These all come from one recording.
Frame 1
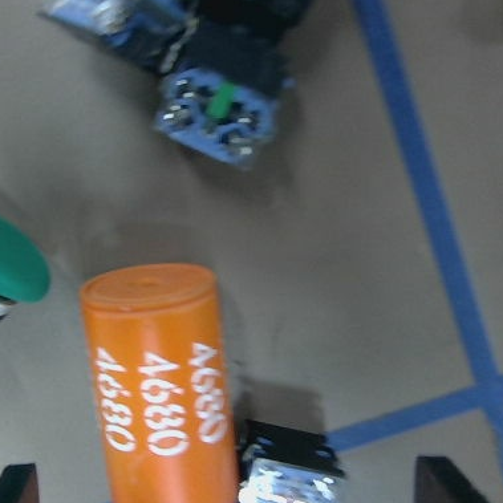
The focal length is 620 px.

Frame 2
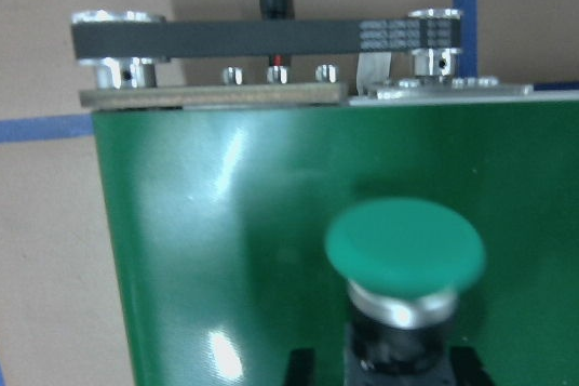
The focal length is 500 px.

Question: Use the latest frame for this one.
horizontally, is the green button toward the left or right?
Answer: right

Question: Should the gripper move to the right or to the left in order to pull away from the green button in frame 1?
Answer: right

